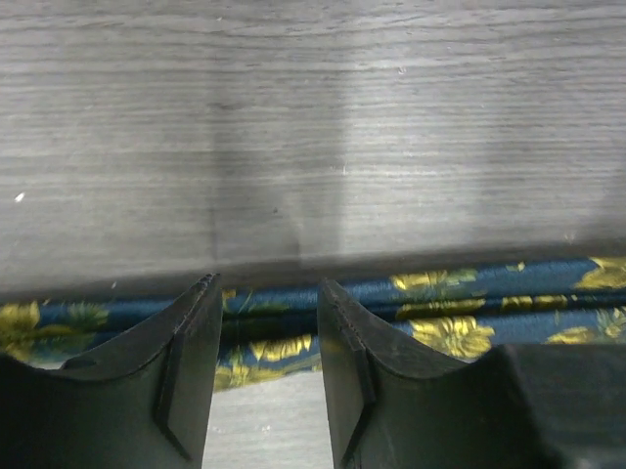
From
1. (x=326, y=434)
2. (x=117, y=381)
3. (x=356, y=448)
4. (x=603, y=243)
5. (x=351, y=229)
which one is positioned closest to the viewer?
(x=117, y=381)

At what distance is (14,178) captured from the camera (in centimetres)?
13.0

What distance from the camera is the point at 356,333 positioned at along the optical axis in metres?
0.094

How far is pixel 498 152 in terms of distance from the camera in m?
0.157

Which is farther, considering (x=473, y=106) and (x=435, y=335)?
(x=435, y=335)

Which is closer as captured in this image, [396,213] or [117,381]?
[117,381]

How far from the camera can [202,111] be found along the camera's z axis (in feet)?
0.429

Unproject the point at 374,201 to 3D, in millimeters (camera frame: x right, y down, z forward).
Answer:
(22, -12, 158)

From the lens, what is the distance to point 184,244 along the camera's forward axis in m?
0.153

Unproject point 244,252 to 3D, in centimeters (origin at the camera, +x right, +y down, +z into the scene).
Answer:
(-2.7, 0.7, 16.0)

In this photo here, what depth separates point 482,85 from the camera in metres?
0.143

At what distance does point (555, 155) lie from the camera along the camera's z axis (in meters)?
0.162

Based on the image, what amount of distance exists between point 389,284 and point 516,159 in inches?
2.56

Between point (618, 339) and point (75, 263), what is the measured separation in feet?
0.750

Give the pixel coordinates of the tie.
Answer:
(446, 312)

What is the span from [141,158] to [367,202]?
81 millimetres

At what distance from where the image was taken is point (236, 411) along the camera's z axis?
8.11 inches

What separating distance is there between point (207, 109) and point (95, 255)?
69mm
